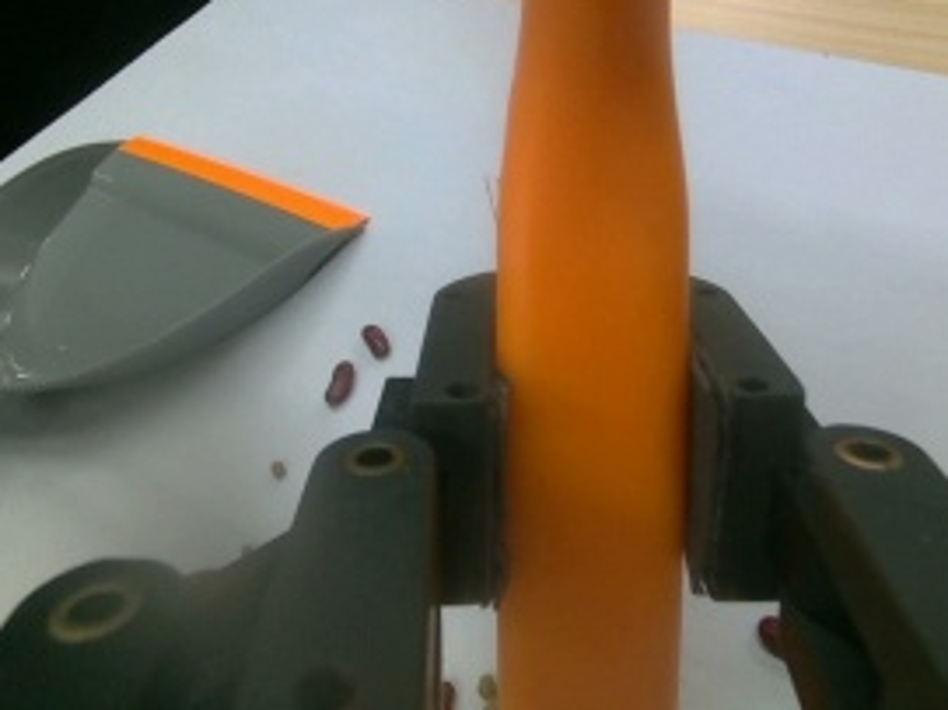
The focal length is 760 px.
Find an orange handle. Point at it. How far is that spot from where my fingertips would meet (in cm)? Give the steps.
Where the fingertips would meet: at (565, 333), depth ≈ 11.2 cm
Orange handle: at (592, 232), depth ≈ 8.1 cm
Forward = object depth − fingertip depth = 8.1 − 11.2 = -3.1 cm
Right of the fingertips ≈ 0.0 cm
Down from the fingertips ≈ -1.3 cm
Straight-line distance = √(forward² + right² + down²) = √((-3.1)² + 0.0² + (-1.3)²) = 3.4 cm
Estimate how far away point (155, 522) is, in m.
0.26
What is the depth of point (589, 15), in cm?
8.0
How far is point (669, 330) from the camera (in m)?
0.08
